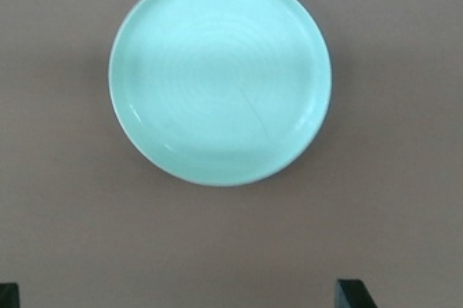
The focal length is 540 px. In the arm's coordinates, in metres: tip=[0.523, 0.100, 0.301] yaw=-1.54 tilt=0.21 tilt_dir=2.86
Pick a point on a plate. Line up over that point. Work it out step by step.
Plate: pixel (221, 60)
Spot straight below the gripper: (222, 61)
Error right in the image ≈ -0.001 m
Error up in the image ≈ 0.001 m
Image right, in the arm's axes = (cos(yaw), sin(yaw)) = (cos(-1.54), sin(-1.54)) = (0.031, -1.000)
Image up, in the arm's axes = (-sin(yaw), cos(yaw)) = (1.000, 0.031)
Move = error right × image right + error up × image up = -0.001 × (0.031, -1.000) + 0.001 × (1.000, 0.031) = (0.001, 0.001) m
New position = tip + move = (0.523, 0.100) + (0.001, 0.001) = (0.524, 0.101) m
Distance to move = √(0.001² + 0.001²) = 0.001 m
Lined up already (within 0.02 m)? 0.001 < 0.02, so yes
